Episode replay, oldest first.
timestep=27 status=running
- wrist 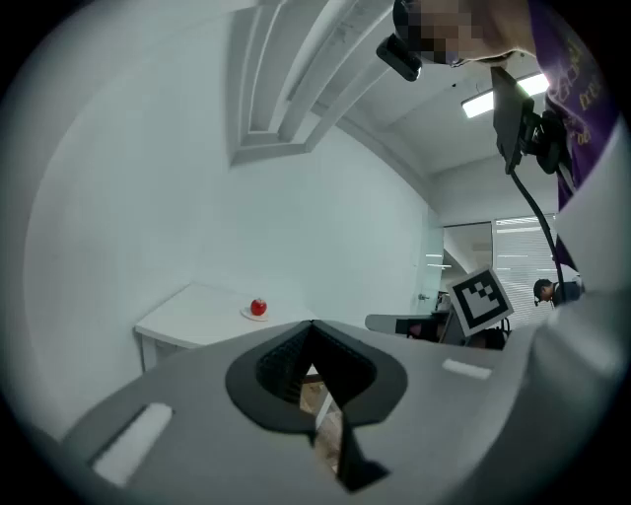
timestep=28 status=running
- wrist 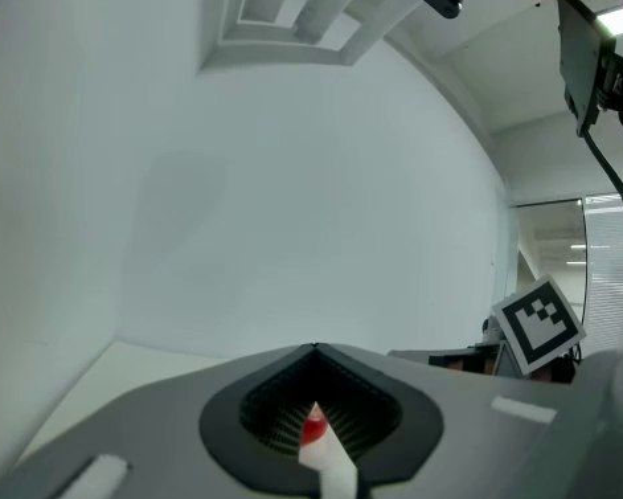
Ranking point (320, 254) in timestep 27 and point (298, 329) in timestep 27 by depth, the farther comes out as point (320, 254) in timestep 27.
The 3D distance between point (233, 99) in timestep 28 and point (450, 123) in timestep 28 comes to 147 centimetres.
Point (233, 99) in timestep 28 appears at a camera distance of 51 centimetres.
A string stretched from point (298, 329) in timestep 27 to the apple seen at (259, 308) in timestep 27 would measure 68 centimetres.
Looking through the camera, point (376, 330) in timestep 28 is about 73 centimetres away.
